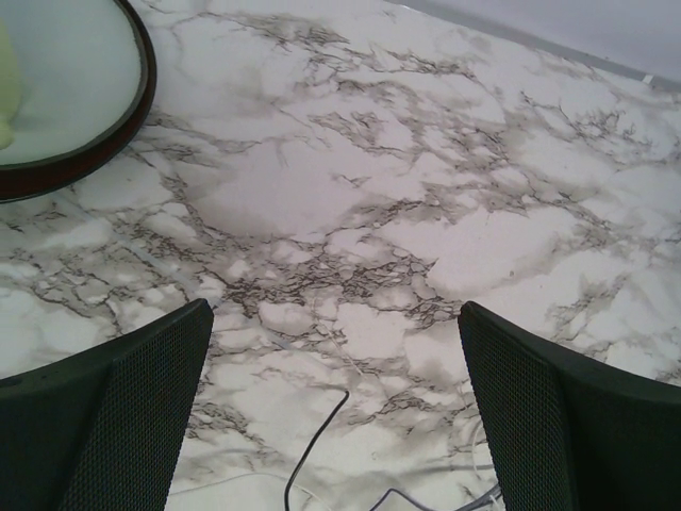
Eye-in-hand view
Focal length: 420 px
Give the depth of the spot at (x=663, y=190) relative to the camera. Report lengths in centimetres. 48.9 cm.
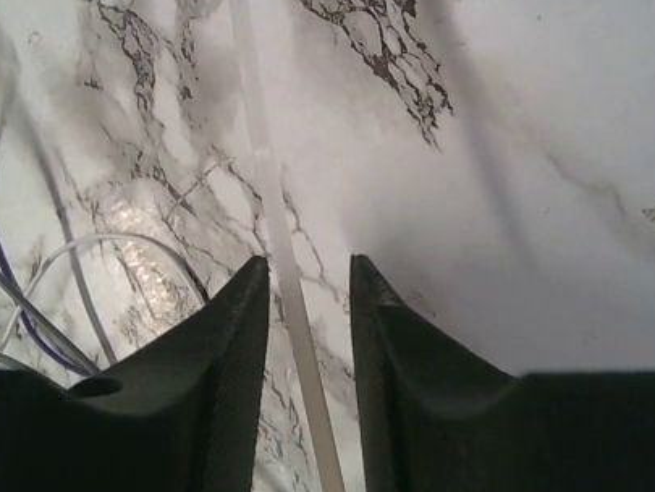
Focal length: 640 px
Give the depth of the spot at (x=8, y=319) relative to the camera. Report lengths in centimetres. 21.2 cm.
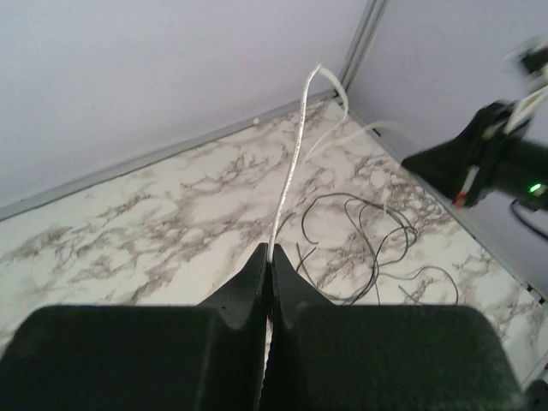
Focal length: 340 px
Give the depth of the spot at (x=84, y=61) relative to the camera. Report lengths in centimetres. 48.6 cm.
